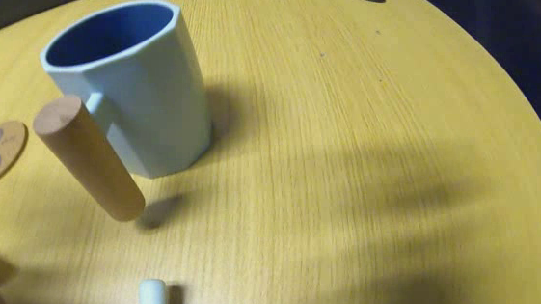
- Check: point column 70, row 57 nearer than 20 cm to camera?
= Yes
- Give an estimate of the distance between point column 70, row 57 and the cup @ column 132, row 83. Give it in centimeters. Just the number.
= 6.1
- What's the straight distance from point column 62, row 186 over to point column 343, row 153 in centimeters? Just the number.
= 19.1
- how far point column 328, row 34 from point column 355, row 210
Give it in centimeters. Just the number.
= 21.5
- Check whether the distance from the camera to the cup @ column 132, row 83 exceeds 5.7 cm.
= Yes
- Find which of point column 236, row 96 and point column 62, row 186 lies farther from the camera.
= point column 236, row 96
